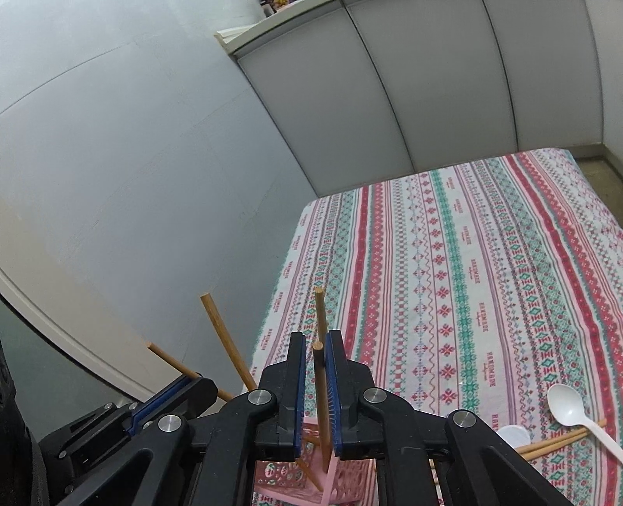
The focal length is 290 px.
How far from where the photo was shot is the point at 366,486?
8.76 inches

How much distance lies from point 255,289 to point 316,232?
0.889 ft

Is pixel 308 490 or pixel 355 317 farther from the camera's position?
pixel 355 317

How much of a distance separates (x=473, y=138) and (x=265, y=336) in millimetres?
866

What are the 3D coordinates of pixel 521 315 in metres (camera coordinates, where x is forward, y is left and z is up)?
(0.269, -0.240, -0.062)

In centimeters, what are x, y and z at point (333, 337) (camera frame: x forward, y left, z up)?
(9.6, -0.7, -2.5)

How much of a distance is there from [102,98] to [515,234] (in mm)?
755

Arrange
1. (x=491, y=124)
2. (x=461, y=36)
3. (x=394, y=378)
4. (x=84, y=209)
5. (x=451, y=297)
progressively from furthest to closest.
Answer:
(x=491, y=124) > (x=461, y=36) > (x=84, y=209) > (x=451, y=297) > (x=394, y=378)

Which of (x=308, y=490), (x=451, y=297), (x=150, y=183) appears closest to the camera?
(x=308, y=490)

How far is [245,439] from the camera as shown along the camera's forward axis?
49mm

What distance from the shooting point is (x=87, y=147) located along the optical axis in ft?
1.21

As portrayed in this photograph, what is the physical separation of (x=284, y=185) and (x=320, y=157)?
0.18 metres

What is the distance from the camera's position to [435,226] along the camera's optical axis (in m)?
0.43

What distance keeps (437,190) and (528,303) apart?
0.28 metres

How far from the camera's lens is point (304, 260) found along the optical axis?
1.695 ft

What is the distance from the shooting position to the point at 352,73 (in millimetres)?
736

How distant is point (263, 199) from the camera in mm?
818

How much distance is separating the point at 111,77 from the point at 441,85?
34.01 inches

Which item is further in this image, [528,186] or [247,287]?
[247,287]

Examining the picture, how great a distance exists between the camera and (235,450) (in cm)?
4.6

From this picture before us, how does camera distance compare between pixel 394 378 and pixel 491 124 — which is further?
pixel 491 124

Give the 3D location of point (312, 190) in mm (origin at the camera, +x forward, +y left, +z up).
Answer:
(1096, 5, 276)

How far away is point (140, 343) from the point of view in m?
0.33
